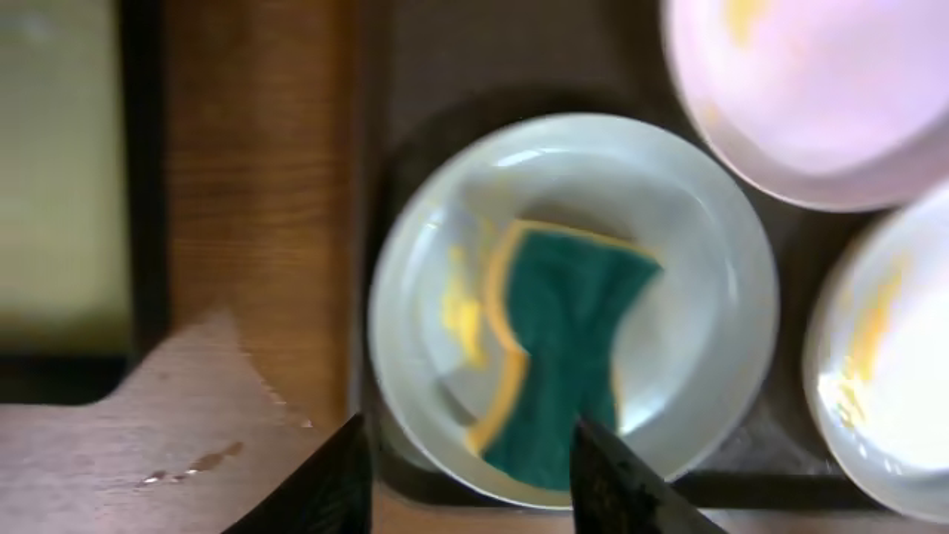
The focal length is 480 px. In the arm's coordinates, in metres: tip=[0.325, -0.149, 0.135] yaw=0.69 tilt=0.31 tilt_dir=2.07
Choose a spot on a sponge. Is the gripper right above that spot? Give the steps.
Sponge: pixel (568, 276)
Going straight down, the gripper lands at: (455, 295)
Error right in the image ≈ 0.046 m
Error up in the image ≈ 0.015 m
Image right, in the arm's axes = (cos(yaw), sin(yaw)) = (cos(0.69), sin(0.69)) = (0.771, 0.637)
Image up, in the arm's axes = (-sin(yaw), cos(yaw)) = (-0.637, 0.771)
Move = error right * image right + error up * image up = 0.046 * (0.771, 0.637) + 0.015 * (-0.637, 0.771) = (0.026, 0.041) m
Goal = tip + move = (0.325, -0.149) + (0.026, 0.041) = (0.351, -0.108) m
Length of the move = sqrt(0.026^2 + 0.041^2) = 0.049 m
Lined up (within 0.02 m)? 0.049 >= 0.02, so no
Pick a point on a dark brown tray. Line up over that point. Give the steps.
Dark brown tray: pixel (472, 64)
Going straight down, the gripper lands at: (455, 295)
Error right in the image ≈ 0.007 m
Error up in the image ≈ 0.107 m
Image right, in the arm's axes = (cos(yaw), sin(yaw)) = (cos(0.69), sin(0.69)) = (0.771, 0.637)
Image up, in the arm's axes = (-sin(yaw), cos(yaw)) = (-0.637, 0.771)
Move = error right * image right + error up * image up = 0.007 * (0.771, 0.637) + 0.107 * (-0.637, 0.771) = (-0.063, 0.087) m
Goal = tip + move = (0.325, -0.149) + (-0.063, 0.087) = (0.262, -0.062) m
Length of the move = sqrt((-0.063)^2 + 0.087^2) = 0.107 m
Already lined up (within 0.02 m)? 0.107 >= 0.02, so no
